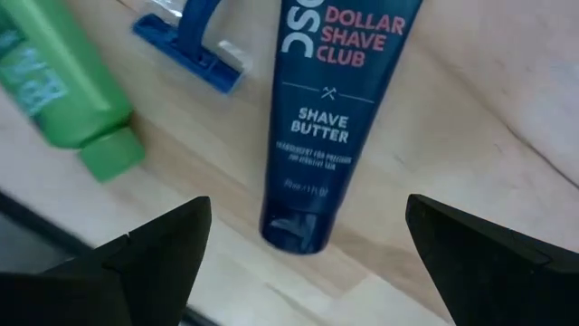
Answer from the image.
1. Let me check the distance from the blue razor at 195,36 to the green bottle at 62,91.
2.0 inches
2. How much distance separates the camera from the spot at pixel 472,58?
3.8 inches
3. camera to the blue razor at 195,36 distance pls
3.9 inches
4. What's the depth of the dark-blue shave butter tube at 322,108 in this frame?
3.7 inches
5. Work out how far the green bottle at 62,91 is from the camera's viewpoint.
4.0 inches
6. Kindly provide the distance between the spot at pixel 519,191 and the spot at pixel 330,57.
3.6 inches
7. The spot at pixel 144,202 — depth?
5.9 inches
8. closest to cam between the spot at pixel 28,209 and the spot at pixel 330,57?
the spot at pixel 330,57
